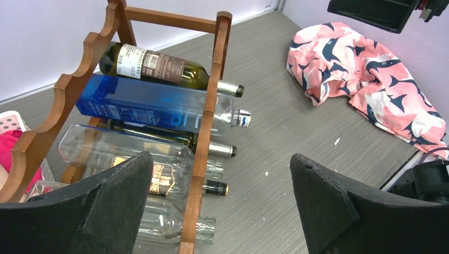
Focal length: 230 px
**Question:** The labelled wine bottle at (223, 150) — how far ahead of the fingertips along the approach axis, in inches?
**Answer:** 8.7 in

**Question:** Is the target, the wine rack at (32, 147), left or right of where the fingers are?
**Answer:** left

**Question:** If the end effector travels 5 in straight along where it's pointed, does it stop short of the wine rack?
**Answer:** no

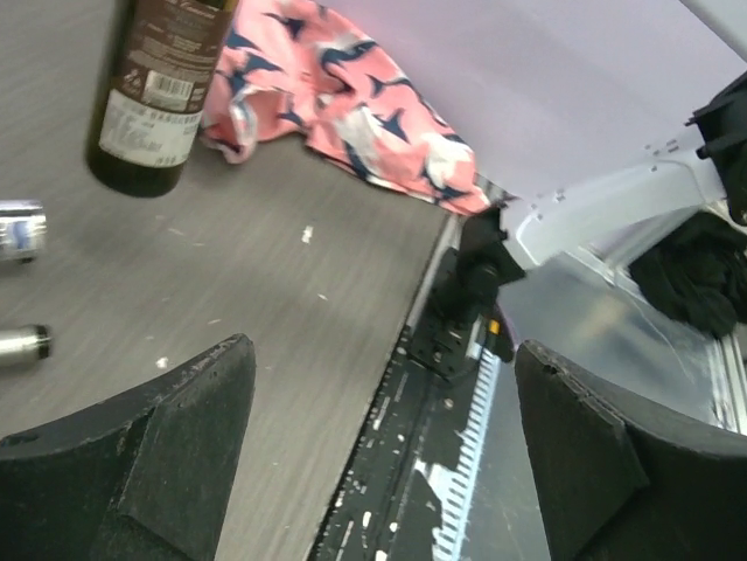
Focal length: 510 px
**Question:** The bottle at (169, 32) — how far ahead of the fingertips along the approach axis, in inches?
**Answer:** 10.0 in

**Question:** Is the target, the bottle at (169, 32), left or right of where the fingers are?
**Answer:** left

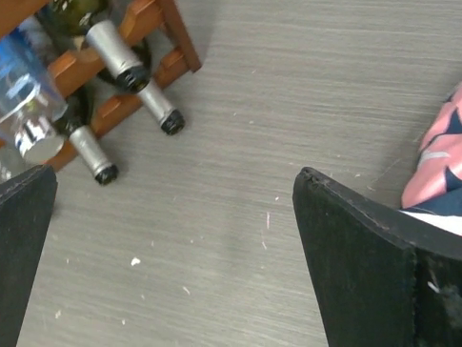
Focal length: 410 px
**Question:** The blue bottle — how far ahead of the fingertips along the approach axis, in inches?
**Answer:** 5.7 in

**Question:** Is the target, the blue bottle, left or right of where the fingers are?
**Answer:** left

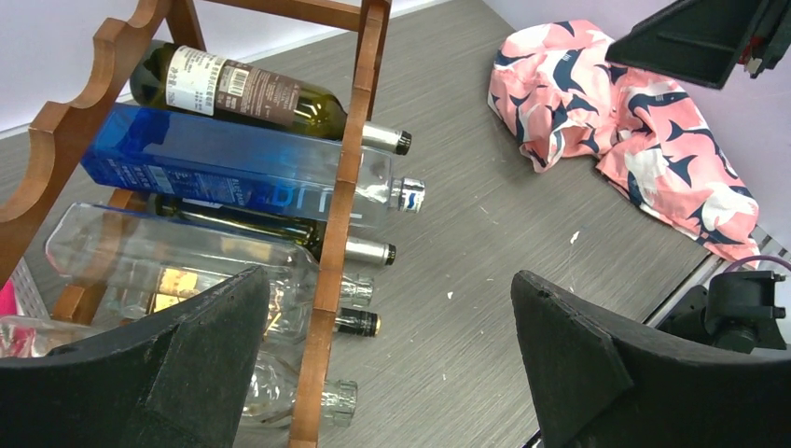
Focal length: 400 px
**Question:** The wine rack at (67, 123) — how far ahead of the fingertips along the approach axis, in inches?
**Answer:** 6.0 in

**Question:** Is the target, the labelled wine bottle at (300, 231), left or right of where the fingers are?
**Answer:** left

